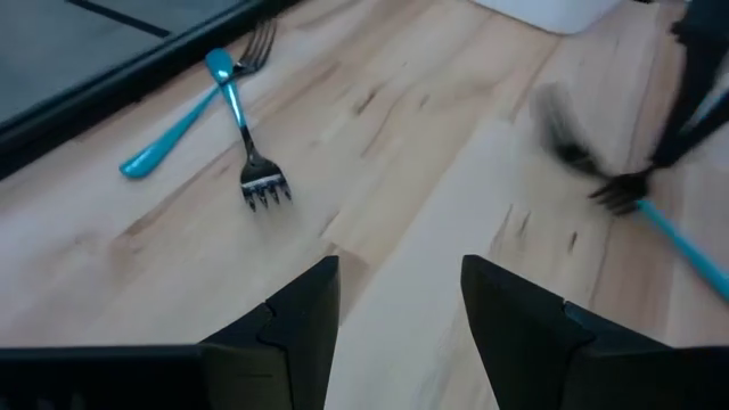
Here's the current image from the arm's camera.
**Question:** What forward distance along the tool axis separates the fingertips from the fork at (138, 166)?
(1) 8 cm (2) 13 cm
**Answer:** (2)

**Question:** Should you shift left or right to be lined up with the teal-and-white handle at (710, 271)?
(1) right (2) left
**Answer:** (1)

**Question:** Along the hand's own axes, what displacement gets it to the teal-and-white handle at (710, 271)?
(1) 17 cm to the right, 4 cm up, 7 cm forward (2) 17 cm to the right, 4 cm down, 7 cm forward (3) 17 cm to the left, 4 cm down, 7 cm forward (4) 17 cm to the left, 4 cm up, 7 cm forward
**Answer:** (2)

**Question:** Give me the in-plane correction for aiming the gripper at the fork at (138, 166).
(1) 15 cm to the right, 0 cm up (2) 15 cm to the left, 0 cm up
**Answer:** (2)

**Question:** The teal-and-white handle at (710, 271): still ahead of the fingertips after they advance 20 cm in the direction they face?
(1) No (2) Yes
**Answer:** (1)

